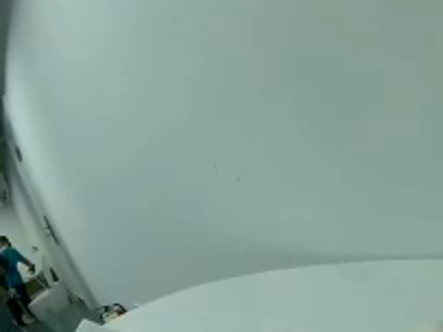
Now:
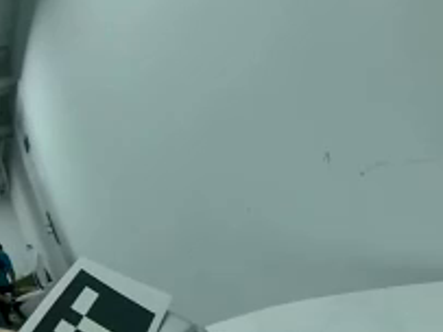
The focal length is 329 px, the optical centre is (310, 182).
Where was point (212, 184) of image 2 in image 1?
[151, 187]
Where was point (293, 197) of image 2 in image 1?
[201, 197]
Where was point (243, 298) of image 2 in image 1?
[189, 281]
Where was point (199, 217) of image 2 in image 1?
[148, 214]
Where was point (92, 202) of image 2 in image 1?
[76, 203]
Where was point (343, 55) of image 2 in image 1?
[209, 83]
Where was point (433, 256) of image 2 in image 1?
[297, 244]
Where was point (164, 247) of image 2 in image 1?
[131, 241]
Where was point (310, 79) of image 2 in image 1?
[193, 102]
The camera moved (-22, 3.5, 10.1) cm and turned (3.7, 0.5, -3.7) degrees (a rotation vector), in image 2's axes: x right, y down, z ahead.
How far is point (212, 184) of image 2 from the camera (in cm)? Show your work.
In image 1: (151, 187)
Lens distortion: too large to triangulate
Depth by eye ≈ 74.7 cm
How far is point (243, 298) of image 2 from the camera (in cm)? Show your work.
In image 1: (189, 281)
Lens distortion: too large to triangulate
Depth by eye ≈ 81.5 cm
